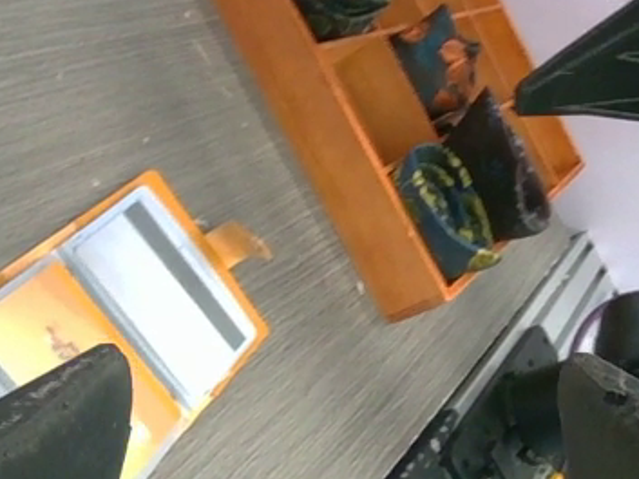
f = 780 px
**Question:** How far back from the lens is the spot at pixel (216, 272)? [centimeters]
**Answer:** Roughly 39.4 centimetres

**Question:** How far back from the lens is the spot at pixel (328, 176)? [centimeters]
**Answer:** Roughly 48.5 centimetres

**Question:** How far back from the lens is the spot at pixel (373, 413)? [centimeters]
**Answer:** Roughly 45.7 centimetres

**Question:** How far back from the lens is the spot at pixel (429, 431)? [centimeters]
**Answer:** Roughly 49.5 centimetres

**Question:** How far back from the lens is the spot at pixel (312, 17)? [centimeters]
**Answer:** Roughly 47.2 centimetres

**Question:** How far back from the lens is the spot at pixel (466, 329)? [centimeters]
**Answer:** Roughly 56.7 centimetres

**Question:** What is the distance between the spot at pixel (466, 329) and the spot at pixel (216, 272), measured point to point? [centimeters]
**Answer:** Roughly 24.0 centimetres

